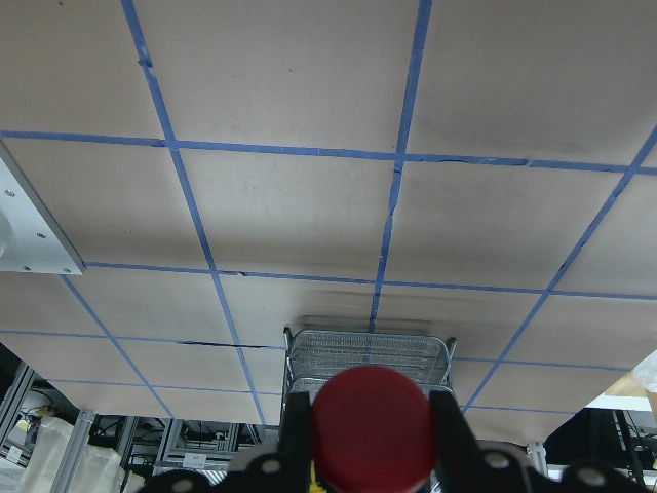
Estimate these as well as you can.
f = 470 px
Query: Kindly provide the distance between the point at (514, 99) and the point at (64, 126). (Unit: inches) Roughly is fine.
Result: 18 inches
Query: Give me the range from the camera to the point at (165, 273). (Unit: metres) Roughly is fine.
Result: 0.70 metres
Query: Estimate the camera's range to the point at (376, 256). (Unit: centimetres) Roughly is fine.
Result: 63 centimetres
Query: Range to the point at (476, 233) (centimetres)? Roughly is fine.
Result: 58 centimetres
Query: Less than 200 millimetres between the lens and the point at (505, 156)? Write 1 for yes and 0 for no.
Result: 0
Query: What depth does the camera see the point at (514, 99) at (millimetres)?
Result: 431 millimetres
